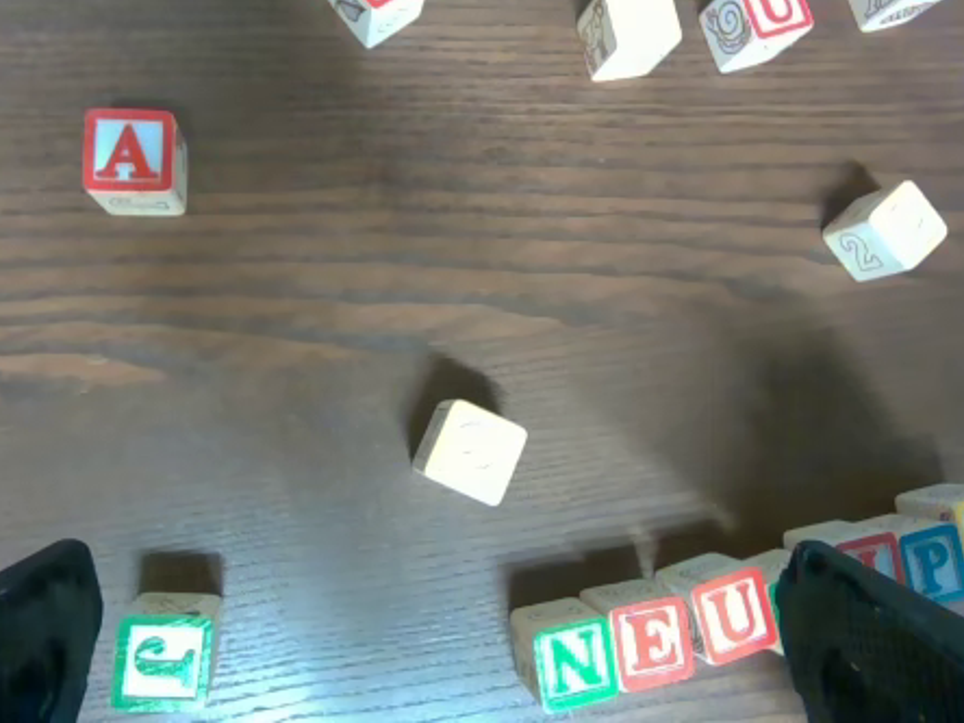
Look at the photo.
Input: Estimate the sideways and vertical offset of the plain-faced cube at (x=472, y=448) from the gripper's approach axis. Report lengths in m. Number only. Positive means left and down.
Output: (-0.015, 0.078)
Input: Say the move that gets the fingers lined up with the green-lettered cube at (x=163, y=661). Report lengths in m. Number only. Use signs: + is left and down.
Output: (0.087, 0.125)
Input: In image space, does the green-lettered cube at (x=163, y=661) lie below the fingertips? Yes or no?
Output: Yes
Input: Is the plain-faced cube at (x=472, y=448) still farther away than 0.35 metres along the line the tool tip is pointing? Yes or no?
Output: No
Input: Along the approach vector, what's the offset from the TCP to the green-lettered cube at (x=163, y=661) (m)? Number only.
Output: 0.088
